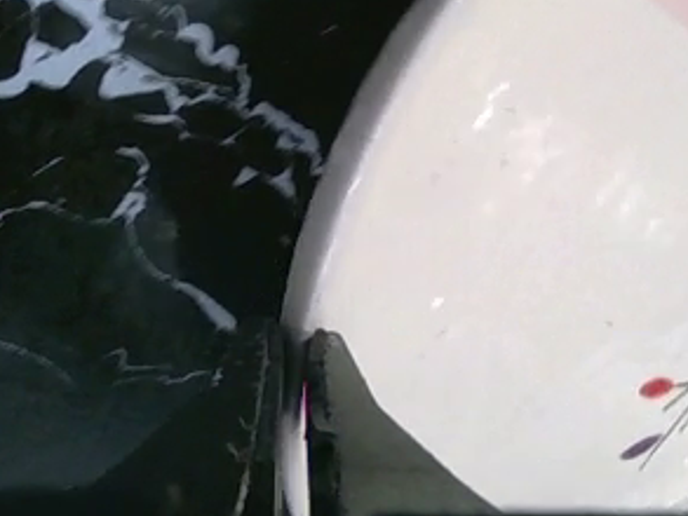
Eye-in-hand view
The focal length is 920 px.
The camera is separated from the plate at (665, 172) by 17.6 cm.
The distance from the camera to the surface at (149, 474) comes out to 8.6 cm.
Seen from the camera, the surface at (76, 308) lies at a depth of 20.1 cm.
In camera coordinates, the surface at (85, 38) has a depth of 18.1 cm.
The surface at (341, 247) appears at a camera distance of 14.3 cm.
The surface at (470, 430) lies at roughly 17.9 cm from the camera.
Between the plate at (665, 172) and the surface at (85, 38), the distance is 11.7 cm.
